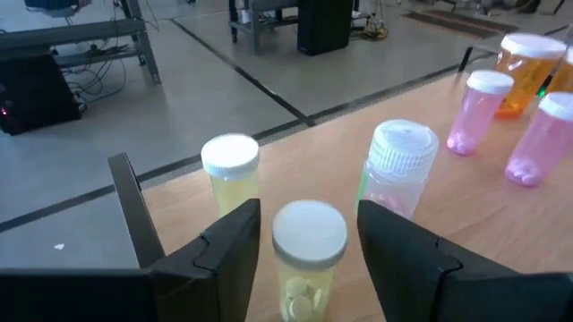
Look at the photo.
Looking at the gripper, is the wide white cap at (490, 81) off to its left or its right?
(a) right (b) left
a
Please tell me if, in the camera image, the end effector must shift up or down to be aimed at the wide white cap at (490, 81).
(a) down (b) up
b
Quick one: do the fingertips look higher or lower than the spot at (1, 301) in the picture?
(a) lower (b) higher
b
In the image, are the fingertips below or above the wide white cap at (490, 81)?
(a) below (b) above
a
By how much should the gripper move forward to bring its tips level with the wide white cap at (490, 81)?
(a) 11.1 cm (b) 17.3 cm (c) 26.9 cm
a
